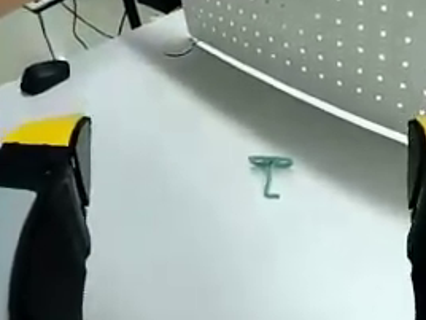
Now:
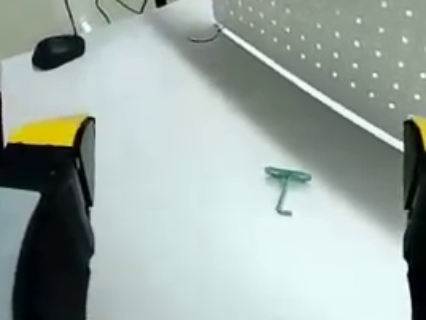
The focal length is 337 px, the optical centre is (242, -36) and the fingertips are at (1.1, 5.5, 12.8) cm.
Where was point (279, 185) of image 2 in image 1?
[264, 173]
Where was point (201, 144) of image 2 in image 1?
[186, 144]
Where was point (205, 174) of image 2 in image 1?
[193, 170]
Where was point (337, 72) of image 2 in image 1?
[323, 73]
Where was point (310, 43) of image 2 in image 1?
[282, 44]
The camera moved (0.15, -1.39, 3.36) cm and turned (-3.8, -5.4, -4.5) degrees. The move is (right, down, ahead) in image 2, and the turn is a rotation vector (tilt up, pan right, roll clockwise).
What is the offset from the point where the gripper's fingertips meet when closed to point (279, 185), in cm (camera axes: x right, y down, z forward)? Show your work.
Match in image 1: (264, 173)
Lens distortion: too large to triangulate
Estimated depth ~ 26.6 cm
Right of the camera ~ 3.5 cm
Down from the camera ~ 20.8 cm
From the fingertips = (right, down, depth) - fingertips = (3.5, 20.8, 26.6) - (1.1, 5.5, 12.8) = (2.4, 15.3, 13.8) cm
Between the fingers? no
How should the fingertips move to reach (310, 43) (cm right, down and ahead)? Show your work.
Match in image 1: (282, 44)
Lens distortion: too large to triangulate
Estimated depth ~ 36.8 cm
Right of the camera ~ 7.7 cm
Down from the camera ~ 9.0 cm
From the fingertips = (right, down, depth) - fingertips = (7.7, 9.0, 36.8) - (1.1, 5.5, 12.8) = (6.6, 3.5, 24.0) cm
Between the fingers? no
